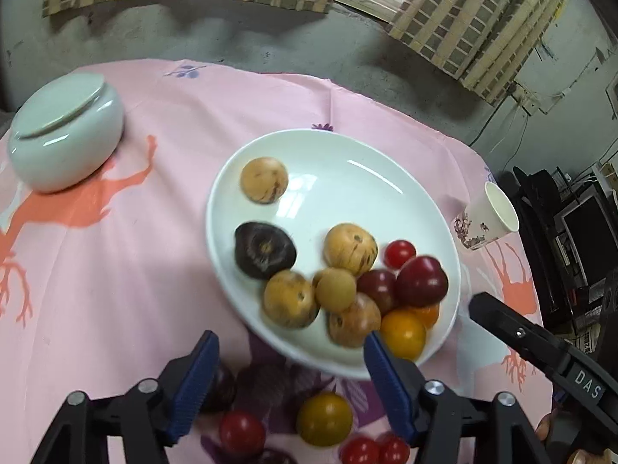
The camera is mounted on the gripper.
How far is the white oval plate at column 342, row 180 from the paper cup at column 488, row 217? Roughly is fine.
~18cm.
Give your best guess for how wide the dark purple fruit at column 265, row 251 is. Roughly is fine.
~5cm.
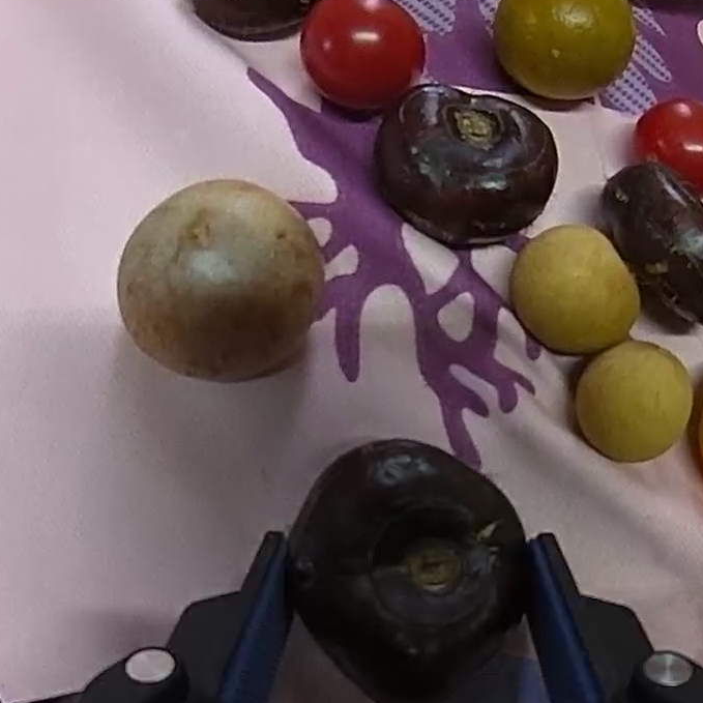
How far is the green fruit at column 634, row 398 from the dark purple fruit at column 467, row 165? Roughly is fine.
~6cm.
